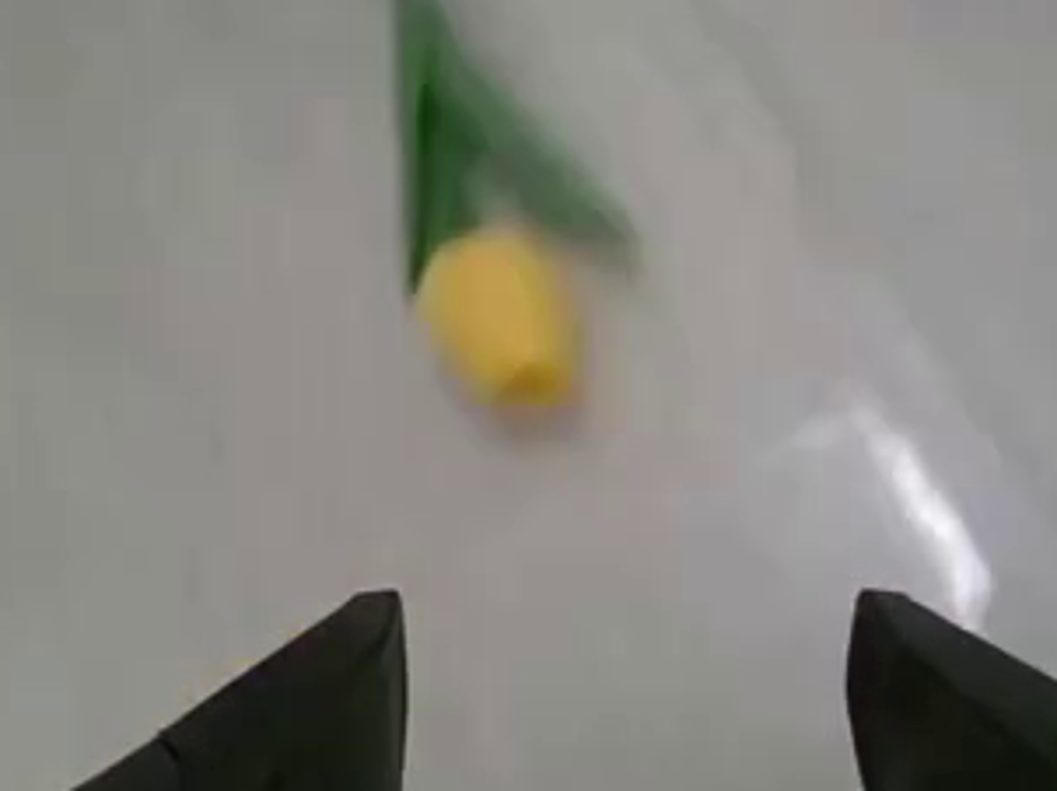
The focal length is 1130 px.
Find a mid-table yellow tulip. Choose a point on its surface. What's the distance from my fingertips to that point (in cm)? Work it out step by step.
Where the fingertips would meet: pixel (642, 647), depth ≈ 10.9 cm
Mid-table yellow tulip: pixel (502, 316), depth ≈ 27.0 cm
Forward = object depth - fingertip depth = 27.0 - 10.9 = 16.1 cm
Right of the fingertips ≈ -1.8 cm
Down from the fingertips ≈ -5.1 cm
Total distance = sqrt(forward^2 + right^2 + down^2) = sqrt(16.1^2 + (-1.8)^2 + (-5.1)^2) = 17.0 cm
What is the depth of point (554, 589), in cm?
27.6
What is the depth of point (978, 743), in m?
0.08
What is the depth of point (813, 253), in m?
0.29
